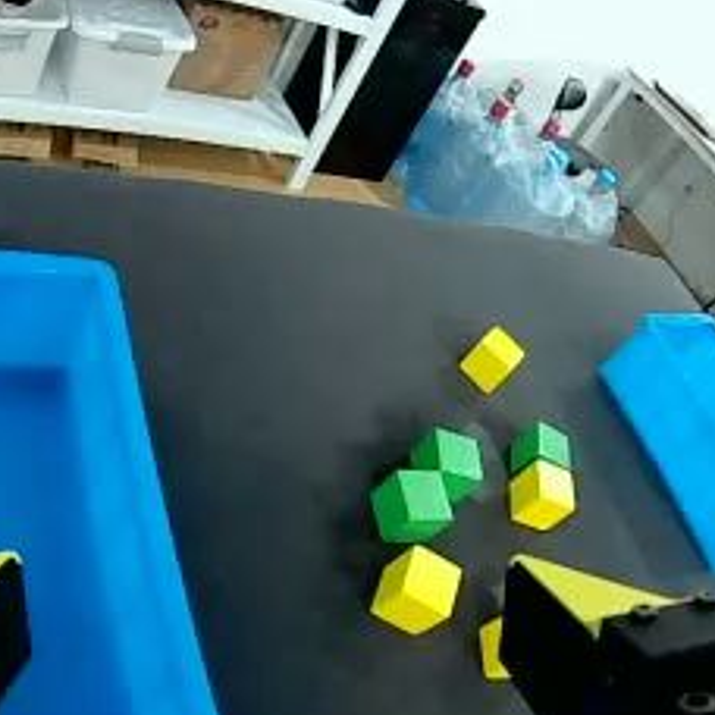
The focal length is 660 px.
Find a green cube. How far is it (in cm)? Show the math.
Position in the image: (409, 506)
Opposite edges: (374, 515), (447, 497)
Size in pixels = sqrt((447 - 374)^2 + (515 - 497)^2) = 75 px
Physical size ≈ 4.1 cm
Distance from the camera = focal length * physical size / size in pixels = 660 * 4.1 / 75 = 36.1 cm
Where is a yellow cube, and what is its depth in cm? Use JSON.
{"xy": [415, 584], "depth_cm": 29.5}
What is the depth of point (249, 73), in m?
1.746
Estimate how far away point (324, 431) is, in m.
0.377
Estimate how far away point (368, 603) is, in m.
0.312
